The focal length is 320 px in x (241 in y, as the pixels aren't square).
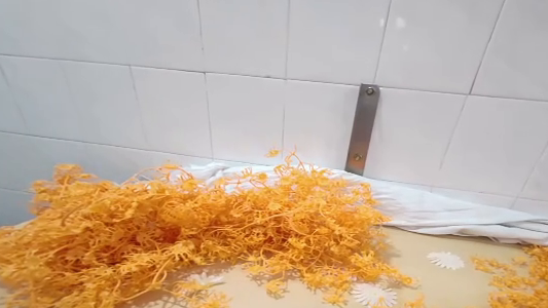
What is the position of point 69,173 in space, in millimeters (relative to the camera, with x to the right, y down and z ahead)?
(-333, 51, 607)

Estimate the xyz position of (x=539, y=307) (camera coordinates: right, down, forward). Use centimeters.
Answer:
(32.8, 23.9, 30.1)

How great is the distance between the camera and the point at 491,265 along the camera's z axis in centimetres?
41.6

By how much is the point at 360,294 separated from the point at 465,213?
312 mm

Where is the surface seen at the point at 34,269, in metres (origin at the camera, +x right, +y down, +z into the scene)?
(-0.236, 0.150, 0.327)

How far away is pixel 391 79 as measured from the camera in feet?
1.84

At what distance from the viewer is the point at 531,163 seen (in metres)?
0.51

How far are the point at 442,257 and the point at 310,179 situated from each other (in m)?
0.27

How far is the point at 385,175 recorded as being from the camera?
1.954 ft

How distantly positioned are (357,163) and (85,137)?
1.955 feet

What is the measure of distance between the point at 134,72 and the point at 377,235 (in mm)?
592

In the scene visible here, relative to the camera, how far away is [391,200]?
56.0 centimetres

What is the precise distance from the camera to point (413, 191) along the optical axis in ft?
1.88

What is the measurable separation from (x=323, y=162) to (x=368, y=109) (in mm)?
144

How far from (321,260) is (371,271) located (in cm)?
7.6

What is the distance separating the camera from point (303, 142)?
0.64m

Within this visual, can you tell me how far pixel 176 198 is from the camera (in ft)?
1.44

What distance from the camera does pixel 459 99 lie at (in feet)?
1.75
